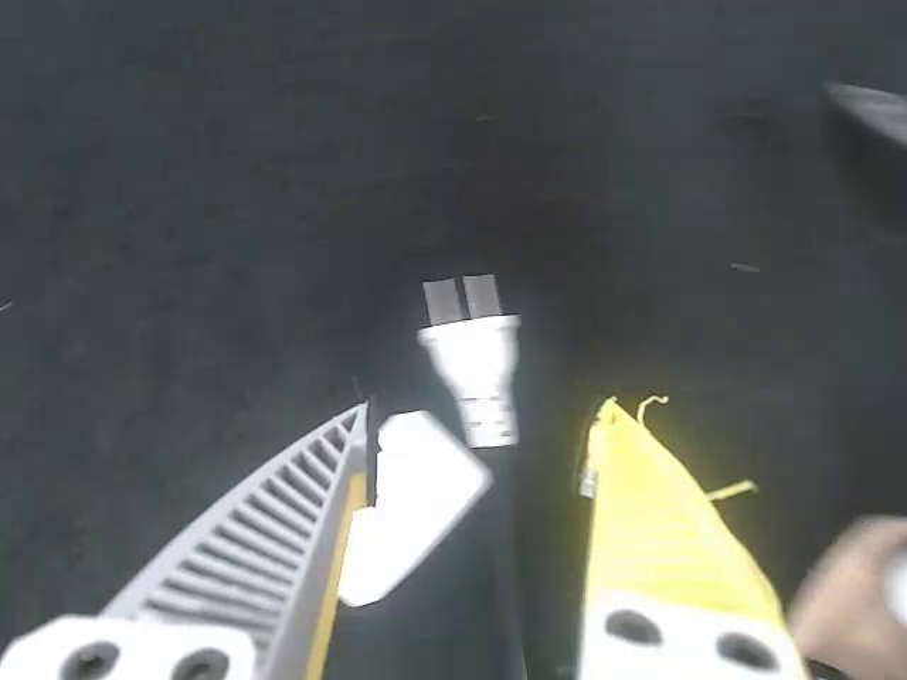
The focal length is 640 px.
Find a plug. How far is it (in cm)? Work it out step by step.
Pixel: (471, 361)
Edge pixels: (469, 276), (469, 442)
Apparent size = 442 - 276 = 166 px
Actual size ~ 5.7 cm
Distance = focal length * actual size / apparent size = 640 * 5.7 / 166 = 22.0 cm
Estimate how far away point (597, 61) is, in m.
0.25
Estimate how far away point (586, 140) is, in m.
0.24
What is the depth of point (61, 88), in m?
0.23
